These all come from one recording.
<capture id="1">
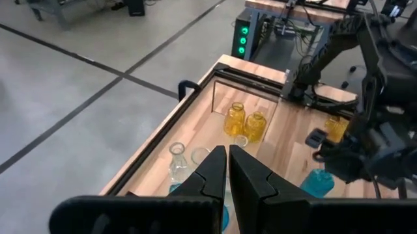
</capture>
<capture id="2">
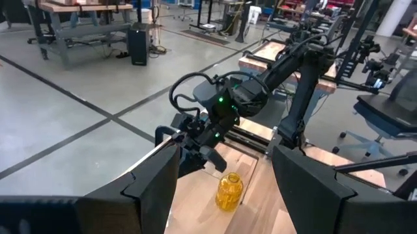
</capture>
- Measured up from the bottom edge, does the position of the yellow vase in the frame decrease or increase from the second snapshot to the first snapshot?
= increase
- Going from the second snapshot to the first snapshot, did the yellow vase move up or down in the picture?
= up
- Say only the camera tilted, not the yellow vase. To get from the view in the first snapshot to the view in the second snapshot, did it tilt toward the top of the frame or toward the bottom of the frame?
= toward the top of the frame
